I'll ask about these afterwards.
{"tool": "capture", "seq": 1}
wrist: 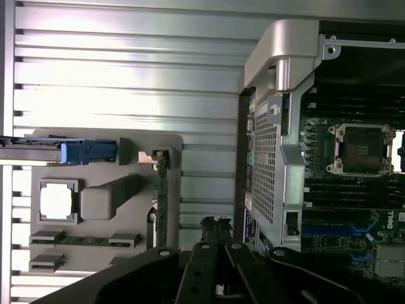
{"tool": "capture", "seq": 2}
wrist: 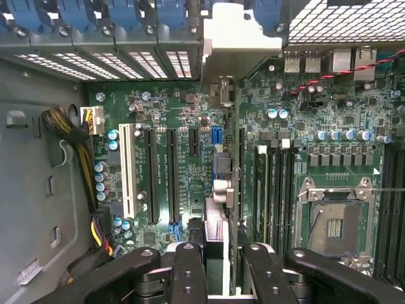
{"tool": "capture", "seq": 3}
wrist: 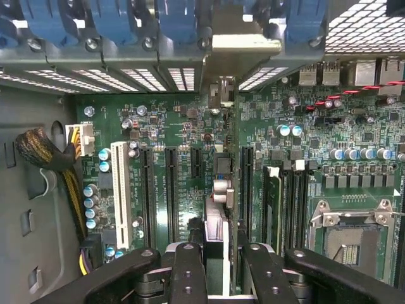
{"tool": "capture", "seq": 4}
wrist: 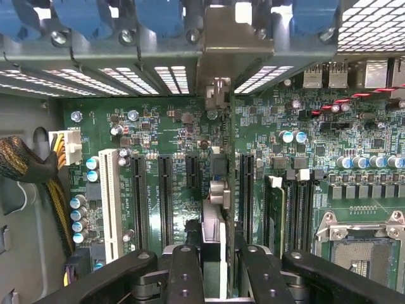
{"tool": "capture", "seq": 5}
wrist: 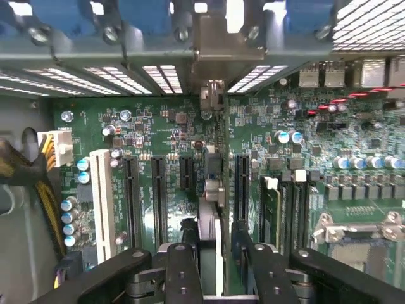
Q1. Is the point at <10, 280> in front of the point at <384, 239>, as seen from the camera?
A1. yes

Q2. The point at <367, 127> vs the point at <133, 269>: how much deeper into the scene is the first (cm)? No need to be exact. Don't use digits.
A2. ten centimetres

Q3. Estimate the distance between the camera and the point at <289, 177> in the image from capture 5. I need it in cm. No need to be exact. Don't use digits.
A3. seventeen centimetres

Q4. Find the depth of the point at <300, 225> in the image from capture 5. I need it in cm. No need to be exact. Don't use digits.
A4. nineteen centimetres

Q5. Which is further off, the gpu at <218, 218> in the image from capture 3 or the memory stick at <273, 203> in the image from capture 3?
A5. the memory stick

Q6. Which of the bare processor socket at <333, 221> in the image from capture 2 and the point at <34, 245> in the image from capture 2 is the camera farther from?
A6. the bare processor socket at <333, 221> in the image from capture 2

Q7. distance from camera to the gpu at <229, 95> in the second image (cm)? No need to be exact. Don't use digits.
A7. twelve centimetres

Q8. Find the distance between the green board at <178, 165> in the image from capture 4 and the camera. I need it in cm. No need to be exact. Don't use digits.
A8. nineteen centimetres

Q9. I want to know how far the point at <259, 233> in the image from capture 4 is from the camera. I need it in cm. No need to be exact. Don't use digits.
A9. twenty centimetres

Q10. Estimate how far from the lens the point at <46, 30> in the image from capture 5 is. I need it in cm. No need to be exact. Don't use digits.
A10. seven centimetres

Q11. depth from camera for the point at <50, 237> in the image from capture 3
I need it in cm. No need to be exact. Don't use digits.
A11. seventeen centimetres

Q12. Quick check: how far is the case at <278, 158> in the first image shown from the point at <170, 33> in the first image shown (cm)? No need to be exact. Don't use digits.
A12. twenty-six centimetres

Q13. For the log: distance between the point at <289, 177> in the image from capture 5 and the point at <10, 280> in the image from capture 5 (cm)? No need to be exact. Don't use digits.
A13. nineteen centimetres

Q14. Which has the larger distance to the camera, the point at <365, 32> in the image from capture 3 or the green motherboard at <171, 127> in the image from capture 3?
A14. the green motherboard at <171, 127> in the image from capture 3

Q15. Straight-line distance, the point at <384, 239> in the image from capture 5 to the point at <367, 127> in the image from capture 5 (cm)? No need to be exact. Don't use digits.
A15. nine centimetres

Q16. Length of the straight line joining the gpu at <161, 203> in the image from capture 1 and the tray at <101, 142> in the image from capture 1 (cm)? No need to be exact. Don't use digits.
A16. ten centimetres

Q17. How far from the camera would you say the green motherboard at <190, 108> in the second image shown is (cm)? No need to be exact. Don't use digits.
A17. twenty-three centimetres

